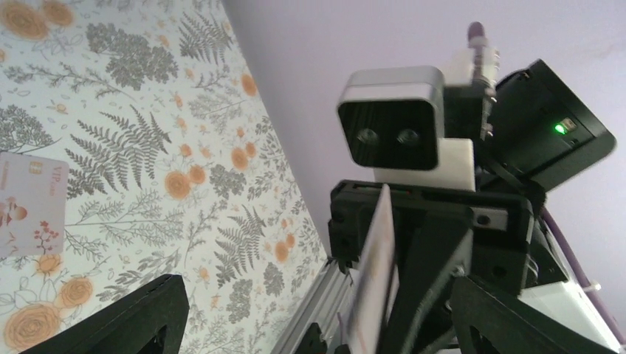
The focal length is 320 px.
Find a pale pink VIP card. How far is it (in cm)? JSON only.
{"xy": [33, 176], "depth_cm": 30.6}
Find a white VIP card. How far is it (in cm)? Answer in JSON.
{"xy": [376, 265], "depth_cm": 11.3}
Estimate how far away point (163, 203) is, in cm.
42.4
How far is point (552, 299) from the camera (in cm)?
25.5
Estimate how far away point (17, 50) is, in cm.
32.1
